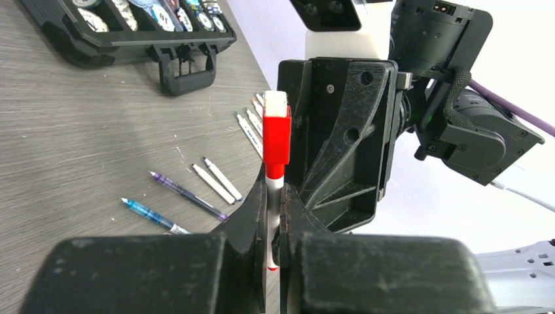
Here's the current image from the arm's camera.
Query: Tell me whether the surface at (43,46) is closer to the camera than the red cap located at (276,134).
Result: nope
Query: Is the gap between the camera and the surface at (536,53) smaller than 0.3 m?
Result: nope
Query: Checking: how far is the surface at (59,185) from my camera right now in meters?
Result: 0.248
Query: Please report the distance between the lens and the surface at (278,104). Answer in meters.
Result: 0.118
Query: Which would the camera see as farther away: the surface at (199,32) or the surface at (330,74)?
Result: surface at (199,32)
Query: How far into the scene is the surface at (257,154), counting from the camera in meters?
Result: 0.537
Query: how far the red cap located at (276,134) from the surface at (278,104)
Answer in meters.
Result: 0.013
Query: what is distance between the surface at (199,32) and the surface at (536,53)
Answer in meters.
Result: 0.606
